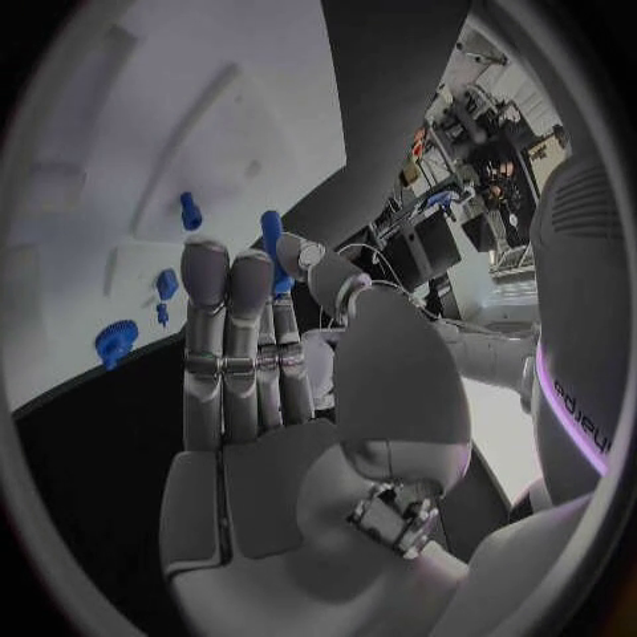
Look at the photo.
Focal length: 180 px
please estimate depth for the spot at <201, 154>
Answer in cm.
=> 7.6 centimeters
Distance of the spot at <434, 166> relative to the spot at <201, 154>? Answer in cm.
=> 323.5 centimeters
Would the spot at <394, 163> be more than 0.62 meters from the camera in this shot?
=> nope
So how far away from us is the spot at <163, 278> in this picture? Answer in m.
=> 0.133 meters
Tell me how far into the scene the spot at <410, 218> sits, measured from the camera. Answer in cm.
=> 96.6 centimeters
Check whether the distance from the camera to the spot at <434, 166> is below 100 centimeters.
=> nope
